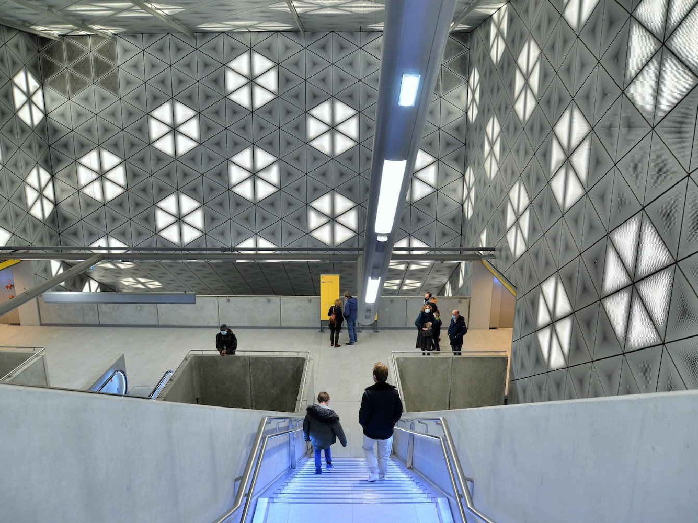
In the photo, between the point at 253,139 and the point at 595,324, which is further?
the point at 253,139

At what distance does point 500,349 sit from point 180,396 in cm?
989

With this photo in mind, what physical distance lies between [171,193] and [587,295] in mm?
16872

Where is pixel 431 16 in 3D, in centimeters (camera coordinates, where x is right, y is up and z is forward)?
(97, 290, 575)

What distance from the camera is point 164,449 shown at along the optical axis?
3509 millimetres

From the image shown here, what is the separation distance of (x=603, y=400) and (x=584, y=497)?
2.14 ft

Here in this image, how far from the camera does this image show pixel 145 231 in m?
20.9

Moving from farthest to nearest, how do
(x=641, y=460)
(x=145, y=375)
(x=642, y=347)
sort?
(x=145, y=375) → (x=642, y=347) → (x=641, y=460)

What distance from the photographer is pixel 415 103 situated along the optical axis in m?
7.31

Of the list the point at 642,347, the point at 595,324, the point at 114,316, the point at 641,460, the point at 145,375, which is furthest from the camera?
the point at 114,316

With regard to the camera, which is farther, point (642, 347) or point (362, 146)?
point (362, 146)

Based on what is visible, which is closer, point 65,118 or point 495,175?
point 495,175

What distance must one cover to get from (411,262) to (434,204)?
260 cm

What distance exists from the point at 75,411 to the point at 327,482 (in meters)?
6.09

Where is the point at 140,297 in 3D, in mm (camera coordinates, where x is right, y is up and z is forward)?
(-7050, -1202, 16473)

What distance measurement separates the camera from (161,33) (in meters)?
18.7

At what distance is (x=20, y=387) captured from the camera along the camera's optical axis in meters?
2.08

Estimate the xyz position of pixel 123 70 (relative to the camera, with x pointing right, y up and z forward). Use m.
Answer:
(-8.96, 7.57, 19.33)

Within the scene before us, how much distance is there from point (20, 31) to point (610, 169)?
67.6ft

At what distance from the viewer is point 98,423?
100 inches

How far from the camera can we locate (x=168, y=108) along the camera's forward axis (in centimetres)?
1963

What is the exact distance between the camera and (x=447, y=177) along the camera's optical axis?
20.1m

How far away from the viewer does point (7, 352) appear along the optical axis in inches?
539
